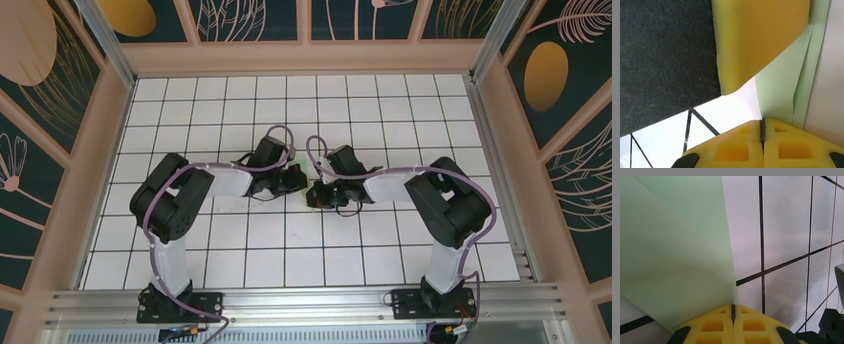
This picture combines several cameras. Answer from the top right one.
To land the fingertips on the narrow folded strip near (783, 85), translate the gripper 1 cm right, 2 cm up and 0 cm forward.
